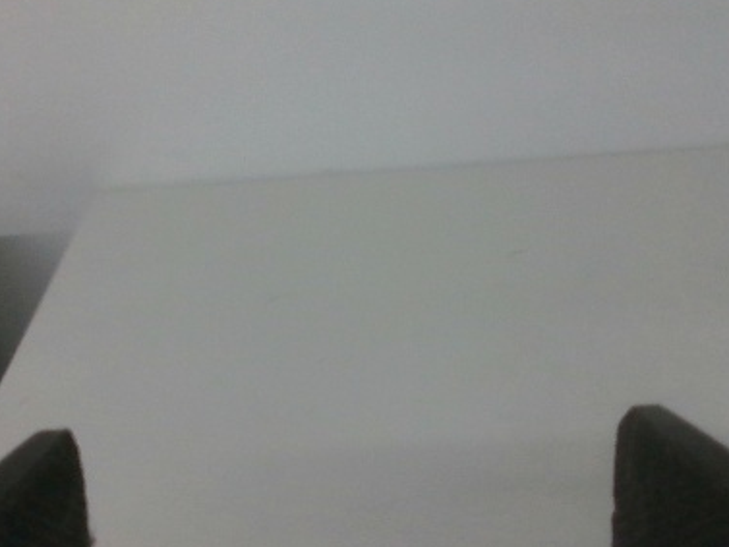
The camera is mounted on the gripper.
range to the spot at (352, 503):
38.5cm
closest between the spot at (196, 304) and the spot at (217, 223):
the spot at (196, 304)
the spot at (668, 31) camera depth:
60.0cm
